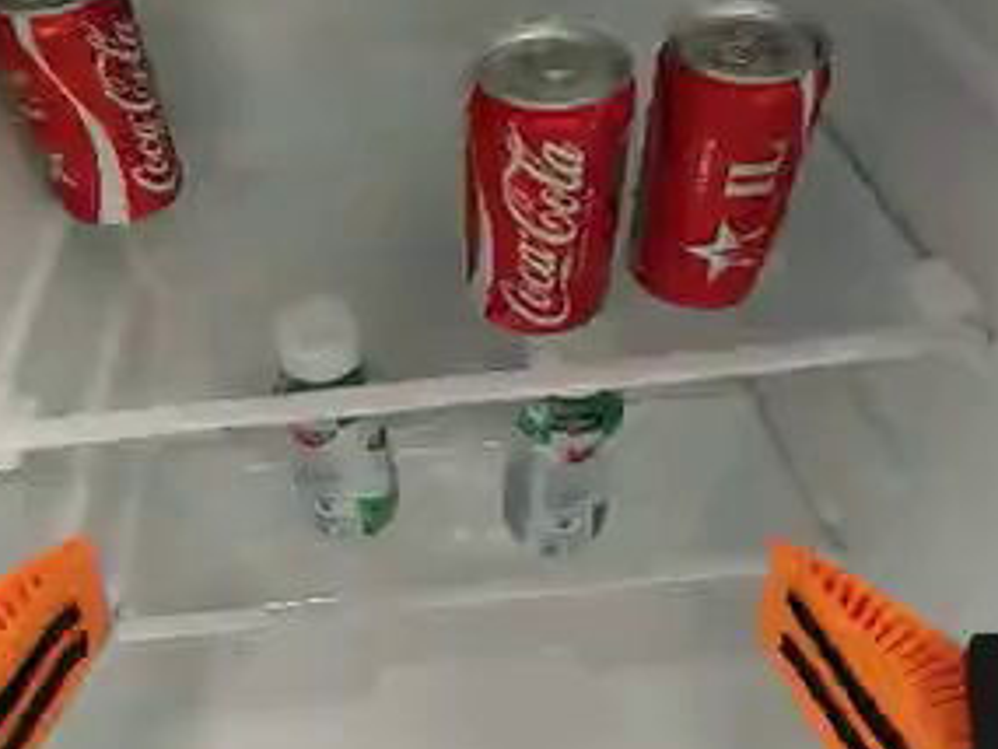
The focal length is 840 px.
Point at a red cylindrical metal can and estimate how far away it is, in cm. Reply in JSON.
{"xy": [548, 187], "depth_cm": 28.1}
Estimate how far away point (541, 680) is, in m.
0.617
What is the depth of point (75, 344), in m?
0.390
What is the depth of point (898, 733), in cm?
13.0
